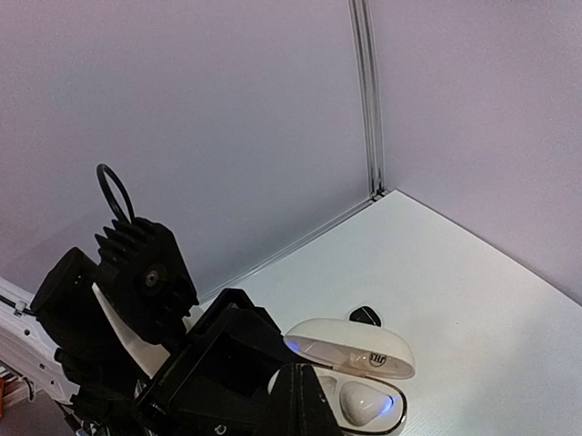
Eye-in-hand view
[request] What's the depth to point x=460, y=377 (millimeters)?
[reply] 386 millimeters.
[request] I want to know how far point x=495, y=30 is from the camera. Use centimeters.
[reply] 35 centimeters.
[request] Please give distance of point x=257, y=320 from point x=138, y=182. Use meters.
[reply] 0.43 meters.
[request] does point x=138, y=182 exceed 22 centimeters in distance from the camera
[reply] Yes.
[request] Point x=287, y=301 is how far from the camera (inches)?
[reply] 23 inches.
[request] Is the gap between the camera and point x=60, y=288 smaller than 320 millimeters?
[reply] Yes.
